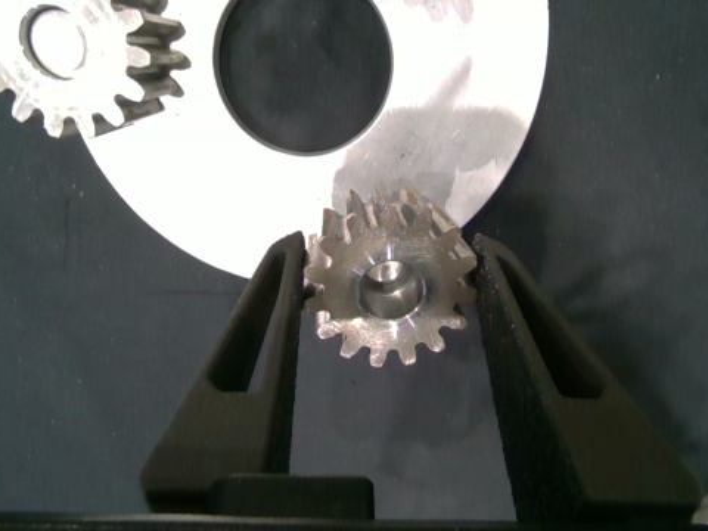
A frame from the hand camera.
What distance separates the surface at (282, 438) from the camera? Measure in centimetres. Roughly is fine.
8cm
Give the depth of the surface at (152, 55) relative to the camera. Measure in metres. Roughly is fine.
0.10m
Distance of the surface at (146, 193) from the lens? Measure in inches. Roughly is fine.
6in
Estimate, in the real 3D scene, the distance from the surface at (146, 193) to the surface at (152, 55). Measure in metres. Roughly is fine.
0.06m
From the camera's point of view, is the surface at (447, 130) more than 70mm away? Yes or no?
Yes
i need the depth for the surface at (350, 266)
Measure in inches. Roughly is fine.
4in
